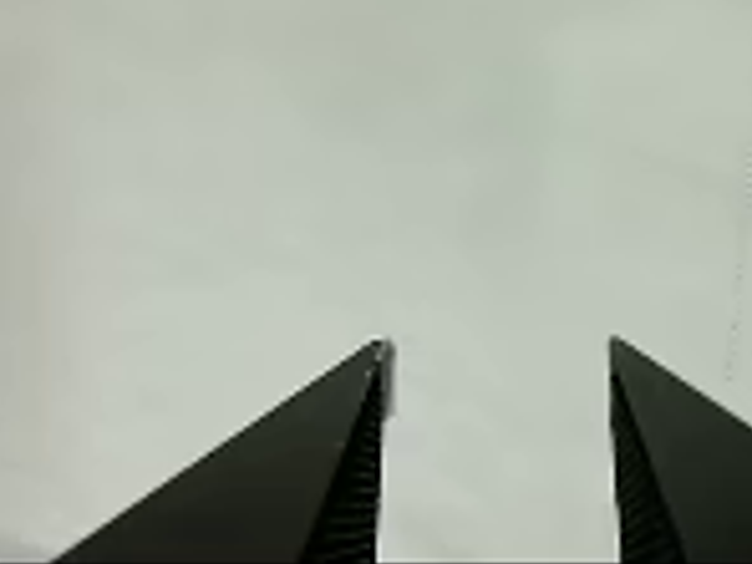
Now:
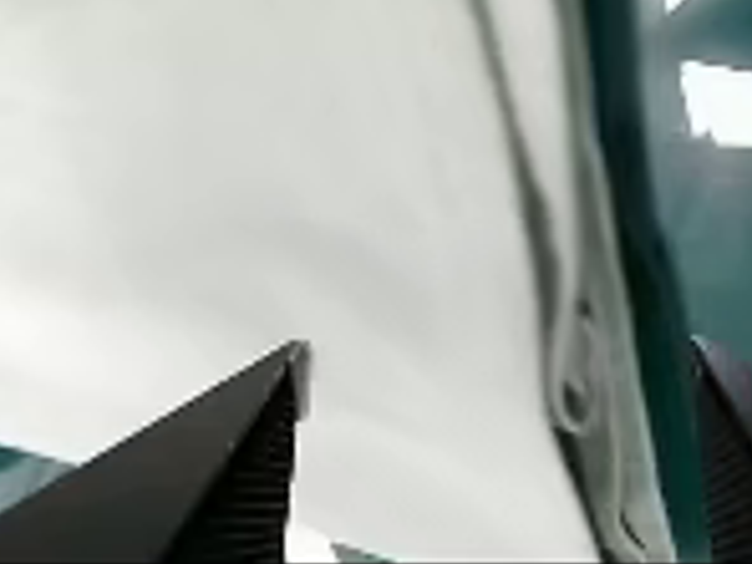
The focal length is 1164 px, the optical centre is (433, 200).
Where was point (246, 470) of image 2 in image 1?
on the gripper
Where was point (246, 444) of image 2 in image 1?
on the gripper
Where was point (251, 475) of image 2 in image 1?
on the gripper
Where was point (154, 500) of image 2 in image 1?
on the gripper
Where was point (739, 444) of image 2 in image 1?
on the gripper
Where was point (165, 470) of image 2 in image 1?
on the gripper
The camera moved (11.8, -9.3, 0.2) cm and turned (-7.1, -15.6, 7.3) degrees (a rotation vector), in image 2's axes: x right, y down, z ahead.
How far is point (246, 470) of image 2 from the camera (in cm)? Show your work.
Match in image 1: it moves with the camera, so can't triangulate
Depth ≈ 14.0 cm
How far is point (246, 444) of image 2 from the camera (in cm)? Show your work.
Match in image 1: it moves with the camera, so can't triangulate
Depth ≈ 13.9 cm
